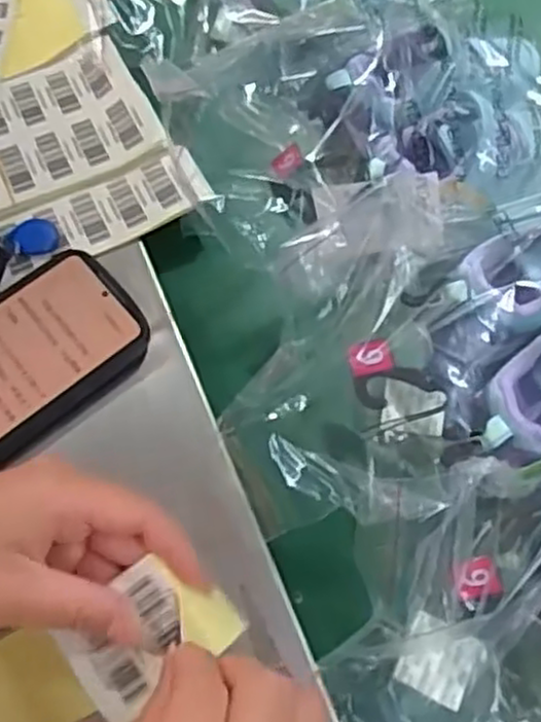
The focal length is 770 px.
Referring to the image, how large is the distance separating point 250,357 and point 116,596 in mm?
189

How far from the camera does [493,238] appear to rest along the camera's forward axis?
0.450 m

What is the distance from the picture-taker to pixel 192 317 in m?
0.497

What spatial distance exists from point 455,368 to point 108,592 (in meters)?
0.195

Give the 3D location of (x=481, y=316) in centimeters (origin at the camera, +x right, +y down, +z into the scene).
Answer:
(10.9, -2.4, 39.6)

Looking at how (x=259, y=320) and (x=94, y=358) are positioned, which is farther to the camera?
(x=259, y=320)

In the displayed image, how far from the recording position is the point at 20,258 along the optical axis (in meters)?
0.468

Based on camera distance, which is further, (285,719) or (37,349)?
(37,349)

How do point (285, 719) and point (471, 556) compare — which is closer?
point (285, 719)

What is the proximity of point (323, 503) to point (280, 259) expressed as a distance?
139 mm

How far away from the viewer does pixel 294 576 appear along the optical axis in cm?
42.6

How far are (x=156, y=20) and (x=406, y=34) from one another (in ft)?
0.577

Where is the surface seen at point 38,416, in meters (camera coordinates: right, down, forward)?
(-0.128, 0.030, 0.424)

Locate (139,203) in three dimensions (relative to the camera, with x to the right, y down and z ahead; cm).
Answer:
(-8.4, -10.2, 48.7)

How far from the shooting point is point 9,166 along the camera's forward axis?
1.604ft

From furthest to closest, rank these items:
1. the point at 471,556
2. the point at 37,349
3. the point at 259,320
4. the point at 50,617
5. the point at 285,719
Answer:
1. the point at 259,320
2. the point at 37,349
3. the point at 471,556
4. the point at 50,617
5. the point at 285,719

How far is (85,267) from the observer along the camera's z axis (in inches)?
18.07

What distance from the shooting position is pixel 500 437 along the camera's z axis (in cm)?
39.5

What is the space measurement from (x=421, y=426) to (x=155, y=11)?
1.115ft

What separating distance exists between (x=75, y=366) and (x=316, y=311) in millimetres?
144

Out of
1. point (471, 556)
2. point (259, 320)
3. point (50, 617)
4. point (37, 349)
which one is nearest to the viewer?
point (50, 617)

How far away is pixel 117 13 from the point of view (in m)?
0.530

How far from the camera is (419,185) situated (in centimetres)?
46.0
